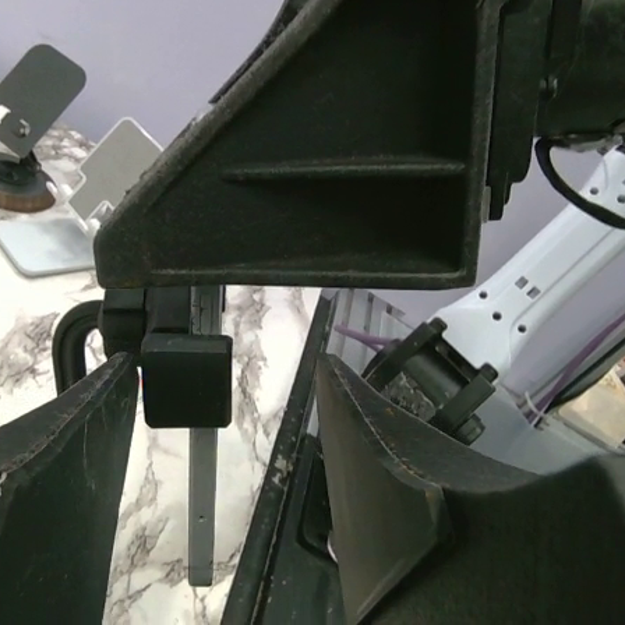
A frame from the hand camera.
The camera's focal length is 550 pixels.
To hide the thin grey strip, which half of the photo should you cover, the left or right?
left

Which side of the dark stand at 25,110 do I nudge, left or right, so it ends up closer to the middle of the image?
left

